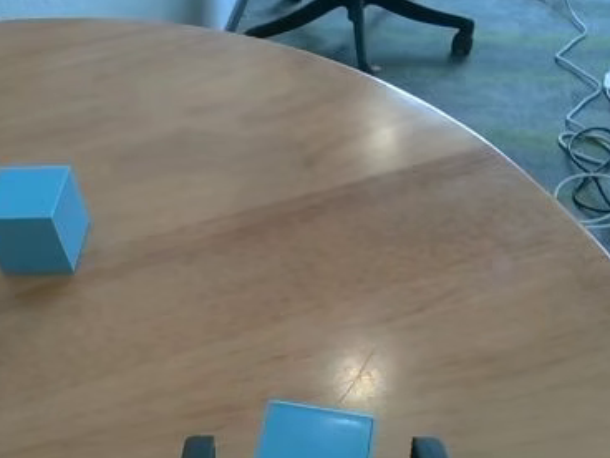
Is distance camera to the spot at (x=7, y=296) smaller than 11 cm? nope
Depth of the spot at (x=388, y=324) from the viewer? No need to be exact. 23 cm
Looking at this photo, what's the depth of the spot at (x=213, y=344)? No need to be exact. 23 cm
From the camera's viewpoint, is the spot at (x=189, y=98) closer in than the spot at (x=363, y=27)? yep
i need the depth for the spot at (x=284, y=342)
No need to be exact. 23 cm
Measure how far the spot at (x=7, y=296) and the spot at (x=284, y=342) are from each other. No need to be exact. 11 cm
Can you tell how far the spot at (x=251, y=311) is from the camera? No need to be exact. 24 cm
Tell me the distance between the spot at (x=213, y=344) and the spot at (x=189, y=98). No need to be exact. 16 cm
